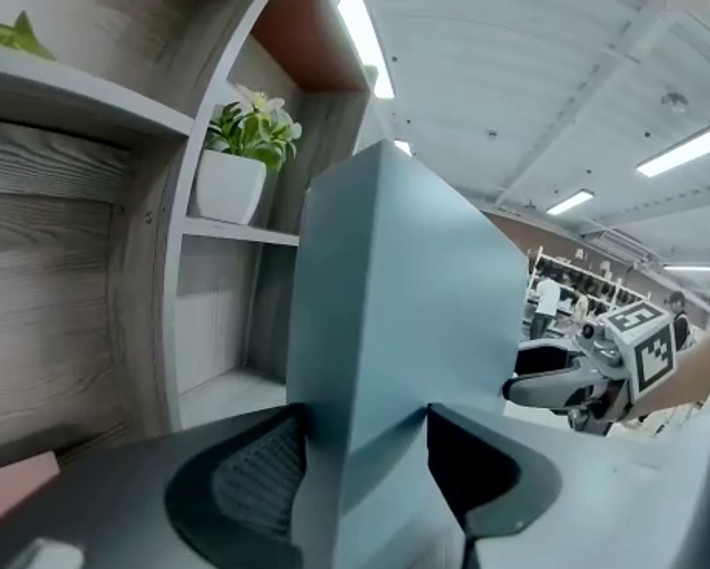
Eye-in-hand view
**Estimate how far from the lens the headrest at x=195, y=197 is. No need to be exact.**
no headrest visible

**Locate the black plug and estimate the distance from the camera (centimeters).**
not found

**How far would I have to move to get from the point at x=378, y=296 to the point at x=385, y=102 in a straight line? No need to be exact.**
331 centimetres

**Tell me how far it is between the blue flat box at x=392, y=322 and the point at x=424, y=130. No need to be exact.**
370 centimetres

